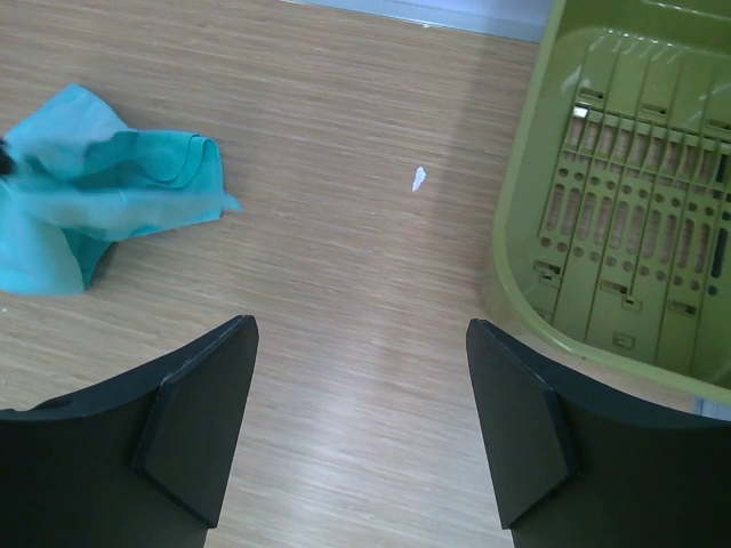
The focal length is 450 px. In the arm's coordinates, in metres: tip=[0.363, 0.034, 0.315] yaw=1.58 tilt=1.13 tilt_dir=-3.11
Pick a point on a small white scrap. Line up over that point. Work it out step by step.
Small white scrap: at (419, 177)
Going straight down, the gripper lands at: (381, 367)
Error right in the image: about 0.041 m
Error up in the image: about 0.199 m
Image right, in the arm's axes = (cos(yaw), sin(yaw)) = (cos(1.58), sin(1.58)) = (-0.009, 1.000)
Image up, in the arm's axes = (-sin(yaw), cos(yaw)) = (-1.000, -0.009)
Move = error right * image right + error up * image up = 0.041 * (-0.009, 1.000) + 0.199 * (-1.000, -0.009) = (-0.199, 0.039) m
Target = tip + move = (0.363, 0.034) + (-0.199, 0.039) = (0.164, 0.073) m
Distance to move = sqrt((-0.199)^2 + 0.039^2) = 0.203 m
Lined up before the move (within 0.02 m)? 0.203 >= 0.02, so no
